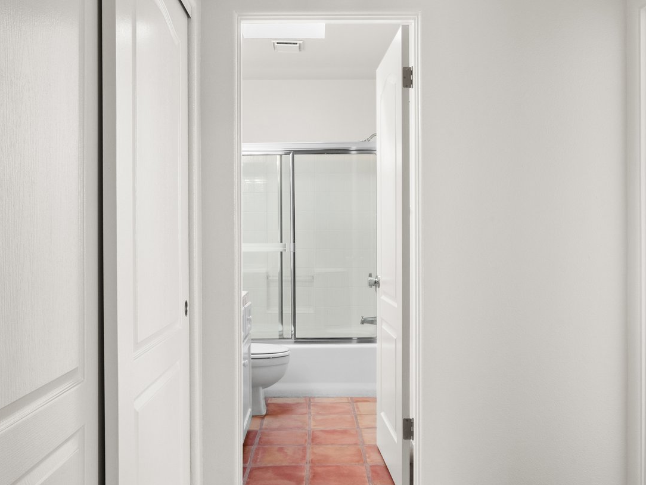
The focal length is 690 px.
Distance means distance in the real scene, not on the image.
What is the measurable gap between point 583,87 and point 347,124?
286 centimetres

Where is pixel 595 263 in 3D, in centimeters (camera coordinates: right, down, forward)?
(111, 9, 277)

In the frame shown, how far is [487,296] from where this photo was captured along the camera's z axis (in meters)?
2.77

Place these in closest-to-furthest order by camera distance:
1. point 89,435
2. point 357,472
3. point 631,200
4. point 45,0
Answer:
1. point 45,0
2. point 89,435
3. point 631,200
4. point 357,472

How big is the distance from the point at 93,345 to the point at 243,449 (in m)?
2.14

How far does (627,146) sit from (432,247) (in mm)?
894

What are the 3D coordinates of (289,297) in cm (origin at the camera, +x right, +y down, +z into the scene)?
(-24, 40, 510)

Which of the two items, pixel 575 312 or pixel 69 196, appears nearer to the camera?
pixel 69 196

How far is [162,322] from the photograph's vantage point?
2.18 meters

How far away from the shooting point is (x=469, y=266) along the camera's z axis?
2.76 m

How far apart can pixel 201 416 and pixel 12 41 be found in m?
1.81

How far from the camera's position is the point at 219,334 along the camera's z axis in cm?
279

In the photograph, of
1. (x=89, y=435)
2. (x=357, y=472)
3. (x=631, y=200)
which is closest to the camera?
(x=89, y=435)

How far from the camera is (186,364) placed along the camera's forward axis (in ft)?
8.42

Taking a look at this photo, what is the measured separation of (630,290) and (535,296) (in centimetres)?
39

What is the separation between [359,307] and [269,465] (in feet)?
6.20

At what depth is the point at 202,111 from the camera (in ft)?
9.08

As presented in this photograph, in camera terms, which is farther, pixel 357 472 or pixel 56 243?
pixel 357 472

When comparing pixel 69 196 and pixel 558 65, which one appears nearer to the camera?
pixel 69 196

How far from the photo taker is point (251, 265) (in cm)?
514

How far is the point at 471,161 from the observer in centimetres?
275

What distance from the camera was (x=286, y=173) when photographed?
16.8 ft

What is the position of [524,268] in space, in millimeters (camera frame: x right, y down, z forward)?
(817, 104, 2764)
